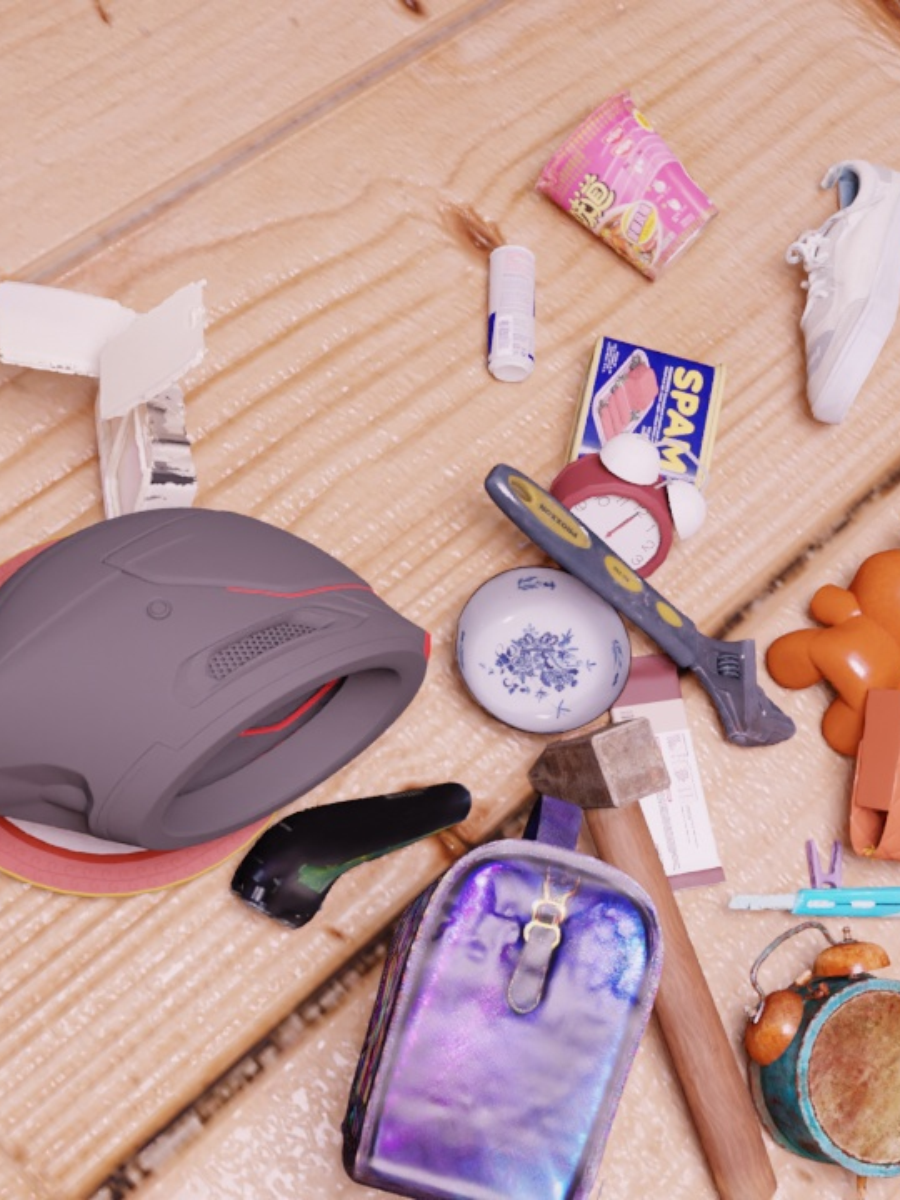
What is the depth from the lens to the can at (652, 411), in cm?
106.0
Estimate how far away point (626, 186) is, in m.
1.06
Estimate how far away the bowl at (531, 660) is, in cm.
98.8
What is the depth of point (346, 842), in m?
0.90
